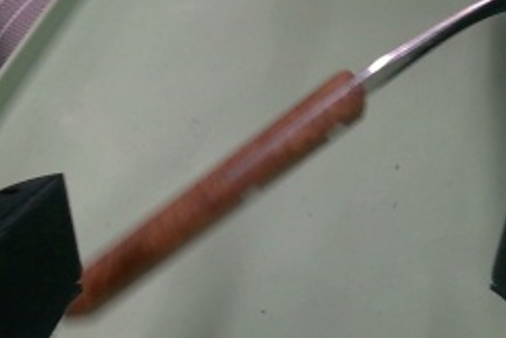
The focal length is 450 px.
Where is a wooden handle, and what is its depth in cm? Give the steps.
Position in the image: (332, 107)
Endpoints: (200, 181), (226, 214)
Apparent span = sqrt((226 - 200)^2 + (214 - 181)^2) = 42 px
Physical span: about 1.0 cm
Depth = focal length * physical span / apparent span = 450 * 1.0 / 42 = 10.7 cm
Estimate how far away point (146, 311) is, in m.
0.183
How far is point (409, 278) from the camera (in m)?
0.204
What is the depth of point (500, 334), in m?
0.198
